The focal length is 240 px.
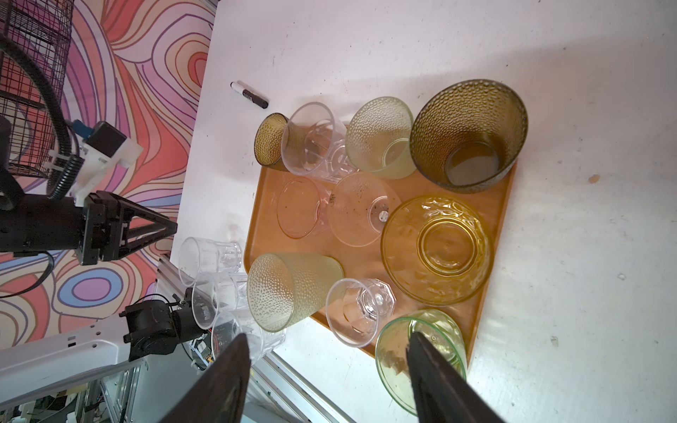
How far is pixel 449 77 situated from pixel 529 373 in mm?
296

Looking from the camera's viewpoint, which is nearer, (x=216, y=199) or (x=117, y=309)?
(x=216, y=199)

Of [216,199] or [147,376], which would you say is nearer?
[216,199]

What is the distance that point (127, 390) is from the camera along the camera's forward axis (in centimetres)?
75.2

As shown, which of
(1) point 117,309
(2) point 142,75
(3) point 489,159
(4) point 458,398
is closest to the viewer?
(4) point 458,398

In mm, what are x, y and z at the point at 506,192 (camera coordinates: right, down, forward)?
(180, -17, 234)

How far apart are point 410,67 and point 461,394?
13.45 inches

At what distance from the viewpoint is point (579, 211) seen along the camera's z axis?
0.677 ft

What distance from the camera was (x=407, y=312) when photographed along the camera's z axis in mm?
280

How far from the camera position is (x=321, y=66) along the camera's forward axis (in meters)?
0.404

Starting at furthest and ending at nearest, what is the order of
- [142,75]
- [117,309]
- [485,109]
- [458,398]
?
[117,309], [142,75], [485,109], [458,398]

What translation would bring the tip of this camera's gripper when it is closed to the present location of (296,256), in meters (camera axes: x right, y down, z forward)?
(-0.032, -0.001, 0.180)

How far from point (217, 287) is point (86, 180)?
0.702 feet

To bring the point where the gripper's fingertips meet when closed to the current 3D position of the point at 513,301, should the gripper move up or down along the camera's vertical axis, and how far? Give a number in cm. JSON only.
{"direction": "down", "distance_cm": 3.1}

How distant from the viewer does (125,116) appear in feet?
1.984

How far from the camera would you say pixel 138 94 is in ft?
2.015

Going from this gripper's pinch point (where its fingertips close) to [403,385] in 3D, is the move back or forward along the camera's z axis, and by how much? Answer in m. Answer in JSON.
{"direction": "forward", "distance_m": 0.125}

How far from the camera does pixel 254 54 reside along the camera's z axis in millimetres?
531

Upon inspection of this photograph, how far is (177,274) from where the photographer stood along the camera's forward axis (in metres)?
0.644

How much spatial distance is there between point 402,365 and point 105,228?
358mm

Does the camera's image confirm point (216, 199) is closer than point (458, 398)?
No

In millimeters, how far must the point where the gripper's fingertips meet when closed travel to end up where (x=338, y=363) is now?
281

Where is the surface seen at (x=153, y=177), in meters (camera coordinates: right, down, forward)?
(-0.484, -0.089, 0.674)

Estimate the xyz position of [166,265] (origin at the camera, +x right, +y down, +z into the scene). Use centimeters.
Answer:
(-45.8, 15.0, 68.9)

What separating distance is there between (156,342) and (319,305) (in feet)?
1.126

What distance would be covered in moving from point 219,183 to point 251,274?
356mm

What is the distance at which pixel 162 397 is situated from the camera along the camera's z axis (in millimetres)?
619
